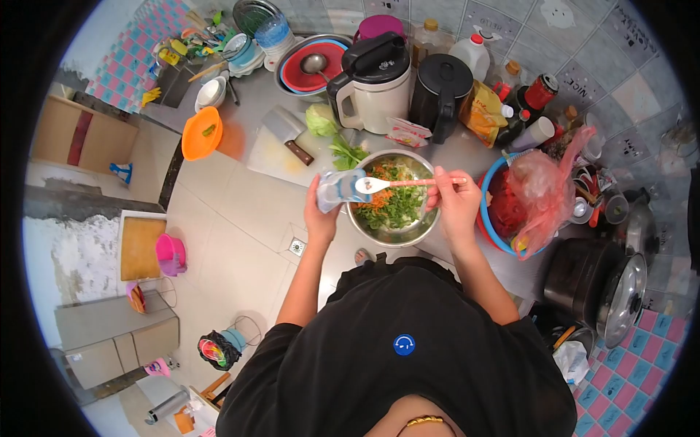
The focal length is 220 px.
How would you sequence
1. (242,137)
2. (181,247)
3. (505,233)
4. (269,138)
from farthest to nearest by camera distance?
(181,247) > (242,137) > (269,138) > (505,233)

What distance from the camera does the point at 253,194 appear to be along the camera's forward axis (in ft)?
5.09

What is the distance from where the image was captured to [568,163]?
31.2 centimetres

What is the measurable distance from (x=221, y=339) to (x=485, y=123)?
1.82 metres

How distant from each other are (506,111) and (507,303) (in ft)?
1.45

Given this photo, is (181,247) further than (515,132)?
Yes

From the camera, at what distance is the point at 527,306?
60.3 cm

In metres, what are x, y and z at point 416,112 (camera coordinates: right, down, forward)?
(0.143, -0.304, 0.570)

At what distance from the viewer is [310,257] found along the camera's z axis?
1.432ft

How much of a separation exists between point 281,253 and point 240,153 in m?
0.88

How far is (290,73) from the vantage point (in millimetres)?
647

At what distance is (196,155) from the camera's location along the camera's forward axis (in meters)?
0.66

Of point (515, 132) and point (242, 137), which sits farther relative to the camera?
point (242, 137)

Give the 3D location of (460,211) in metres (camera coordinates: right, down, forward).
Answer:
(0.135, -0.013, 0.302)

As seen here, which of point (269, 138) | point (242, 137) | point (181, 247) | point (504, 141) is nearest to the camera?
point (504, 141)

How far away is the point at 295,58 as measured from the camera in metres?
0.64

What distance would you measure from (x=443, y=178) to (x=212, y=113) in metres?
0.96

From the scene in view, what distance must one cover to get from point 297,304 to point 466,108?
683 mm

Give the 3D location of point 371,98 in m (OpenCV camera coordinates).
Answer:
(0.014, -0.303, 0.499)

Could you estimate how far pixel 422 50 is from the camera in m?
0.46

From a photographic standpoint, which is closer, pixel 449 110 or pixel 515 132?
pixel 449 110

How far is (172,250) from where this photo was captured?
1489 mm

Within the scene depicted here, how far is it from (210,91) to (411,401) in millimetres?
1151
